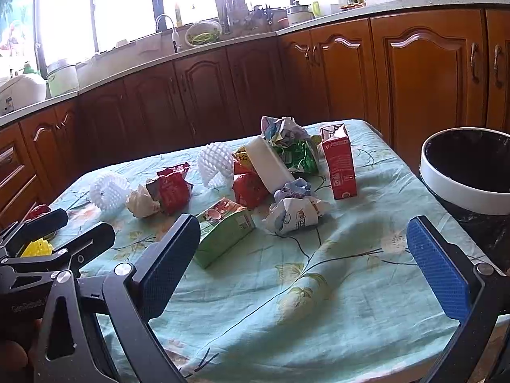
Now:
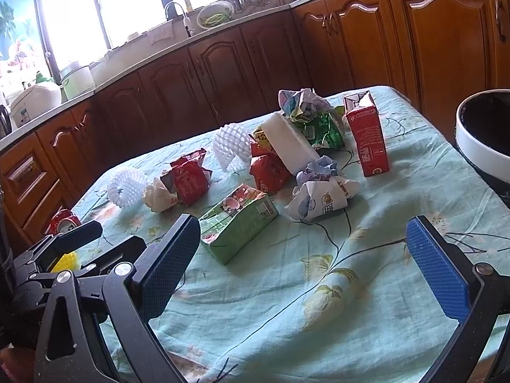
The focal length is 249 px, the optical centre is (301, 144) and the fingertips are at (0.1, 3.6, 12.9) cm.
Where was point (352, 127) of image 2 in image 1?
[326, 154]
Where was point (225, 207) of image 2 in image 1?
[207, 217]
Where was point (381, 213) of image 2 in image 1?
[348, 230]
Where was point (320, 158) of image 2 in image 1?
[296, 180]
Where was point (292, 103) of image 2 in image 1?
[273, 129]
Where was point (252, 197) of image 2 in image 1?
[233, 210]
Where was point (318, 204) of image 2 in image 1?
[293, 218]
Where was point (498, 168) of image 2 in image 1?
[456, 195]
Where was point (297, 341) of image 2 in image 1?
[273, 333]
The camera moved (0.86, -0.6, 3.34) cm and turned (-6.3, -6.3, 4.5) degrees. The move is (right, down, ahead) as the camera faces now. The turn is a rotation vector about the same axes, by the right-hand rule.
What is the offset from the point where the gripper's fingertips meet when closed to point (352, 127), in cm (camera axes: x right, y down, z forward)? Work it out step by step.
Same point in image 1: (326, 154)
Lens distortion: small
Without the rotation = (326, 154) rotated by (6.3, 6.3, -4.5) degrees = (354, 123)
Disparity in y = 123 − 127 = -4 px, too small to triangulate
Depth by eye ≈ 24.5 cm
Right of the camera = (x − centre x) × depth ÷ focal length = (352 − 301) × 24.5 ÷ 249 = 5.0 cm
Down from the camera = (y − centre y) × depth ÷ focal length = (127 − 144) × 24.5 ÷ 249 = -1.7 cm
From the fingertips = (right, down, depth) − fingertips = (5.0, -1.7, 24.5) − (0.1, 3.6, 12.9) = (4.9, -5.3, 11.6) cm
Between the fingers? no
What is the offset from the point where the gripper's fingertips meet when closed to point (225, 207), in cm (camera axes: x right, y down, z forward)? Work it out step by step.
Same point in image 1: (207, 217)
Lens distortion: too large to triangulate
Depth by eye ≈ 25.2 cm
Right of the camera ≈ -8.1 cm
Down from the camera ≈ 6.8 cm
From the fingertips = (right, down, depth) − fingertips = (-8.1, 6.8, 25.2) − (0.1, 3.6, 12.9) = (-8.2, 3.2, 12.3) cm
Between the fingers? no
